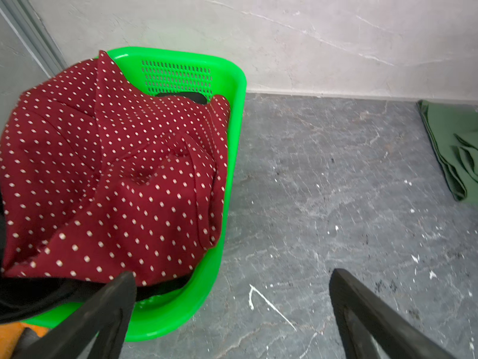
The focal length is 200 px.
On a centred gripper, which side is a bumper pad against the bright green basket located at column 156, row 70 least needed, left or right?
right
If a rail moved the gripper sideways until it reached the red polka-dot skirt located at column 112, row 161, would it carry the gripper right or left in the camera image?
left
